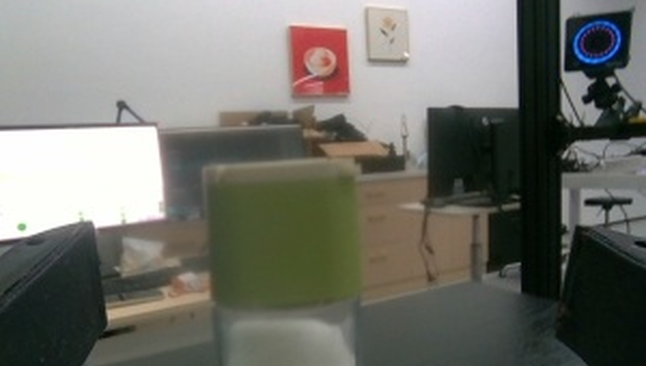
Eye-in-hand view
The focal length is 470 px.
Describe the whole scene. A clear container with a green lid stands close to the camera, between two dark gripper fingers. Behind it is an office or lab with computer screens, wooden drawers with clutter on top, and two pictures on a white wall. A device with a glowing blue ring is mounted at the upper right.
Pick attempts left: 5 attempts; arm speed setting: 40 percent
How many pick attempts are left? There are 5 pick attempts left.
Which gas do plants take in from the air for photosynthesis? Plants take in carbon dioxide for photosynthesis.
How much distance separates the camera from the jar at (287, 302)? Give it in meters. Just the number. 0.17
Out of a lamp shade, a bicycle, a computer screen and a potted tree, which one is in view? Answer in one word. Screen
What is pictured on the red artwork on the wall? It shows a pale, round bowl-like shape on a red background.
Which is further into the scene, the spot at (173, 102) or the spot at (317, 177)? spot at (173, 102)
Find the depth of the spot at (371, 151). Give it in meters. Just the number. 3.16
